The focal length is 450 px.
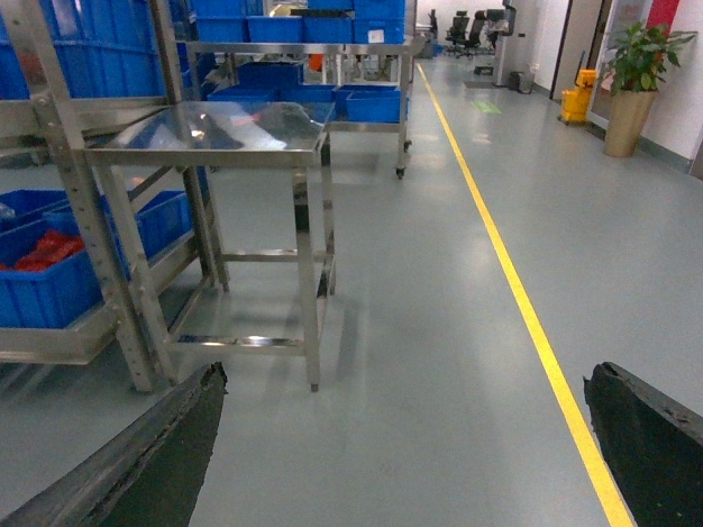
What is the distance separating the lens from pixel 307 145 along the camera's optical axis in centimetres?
109.0

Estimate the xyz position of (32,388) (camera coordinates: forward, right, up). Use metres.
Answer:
(1.480, -1.043, -0.409)

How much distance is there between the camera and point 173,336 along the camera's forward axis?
4.611 ft

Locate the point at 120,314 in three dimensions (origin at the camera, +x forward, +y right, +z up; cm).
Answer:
(126.9, -64.6, -14.3)

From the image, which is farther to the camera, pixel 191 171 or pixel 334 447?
pixel 191 171

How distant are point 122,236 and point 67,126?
0.954 ft

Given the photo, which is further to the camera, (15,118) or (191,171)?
(191,171)

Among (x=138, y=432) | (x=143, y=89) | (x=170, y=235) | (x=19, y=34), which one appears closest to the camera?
(x=138, y=432)

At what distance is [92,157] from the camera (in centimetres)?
107.3

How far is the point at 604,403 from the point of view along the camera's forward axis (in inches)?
3.65

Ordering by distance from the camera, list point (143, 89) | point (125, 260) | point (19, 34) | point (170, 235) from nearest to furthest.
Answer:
point (19, 34) < point (125, 260) < point (143, 89) < point (170, 235)

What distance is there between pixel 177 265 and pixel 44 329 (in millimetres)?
621

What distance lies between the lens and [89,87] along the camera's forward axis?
1.311 metres

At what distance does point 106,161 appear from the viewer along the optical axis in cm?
107.6

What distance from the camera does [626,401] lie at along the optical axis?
8.6cm

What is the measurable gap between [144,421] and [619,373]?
0.322 ft

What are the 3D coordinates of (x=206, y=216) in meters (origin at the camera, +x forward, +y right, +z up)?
(1.788, -0.571, 0.184)

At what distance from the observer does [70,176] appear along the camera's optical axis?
106.0 centimetres

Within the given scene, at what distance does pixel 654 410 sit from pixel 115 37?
1.645m

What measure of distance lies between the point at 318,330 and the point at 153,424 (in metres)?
1.313

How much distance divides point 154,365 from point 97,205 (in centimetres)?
59.5

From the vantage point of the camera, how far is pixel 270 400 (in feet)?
4.667
